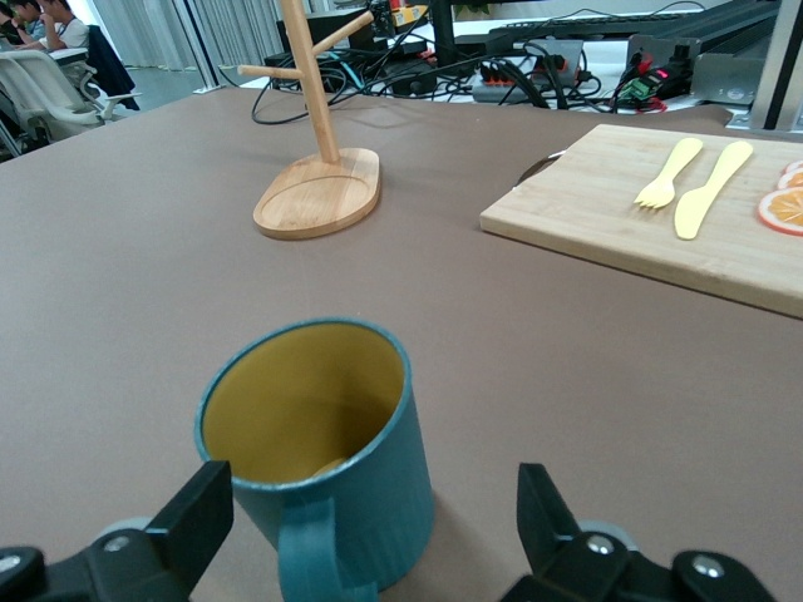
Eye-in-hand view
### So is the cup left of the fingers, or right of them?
left

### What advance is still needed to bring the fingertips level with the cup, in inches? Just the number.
3.1

